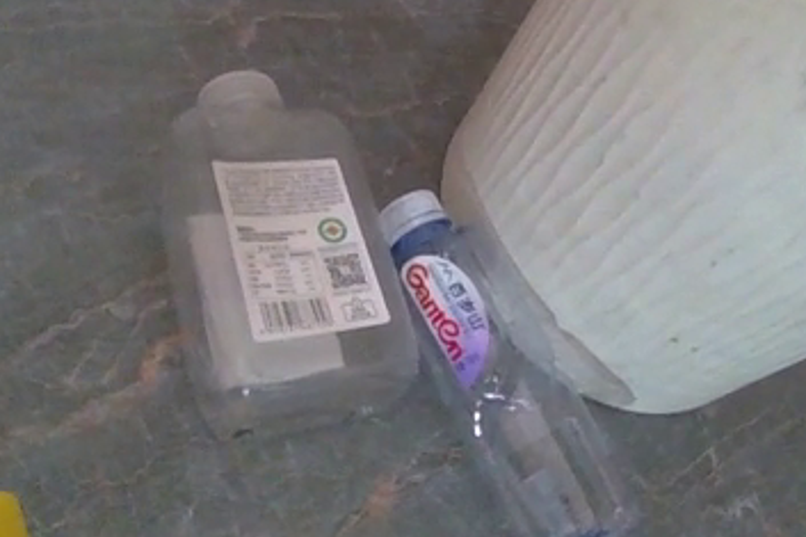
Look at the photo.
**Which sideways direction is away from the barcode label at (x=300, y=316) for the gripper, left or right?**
right

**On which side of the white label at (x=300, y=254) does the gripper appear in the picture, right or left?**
right

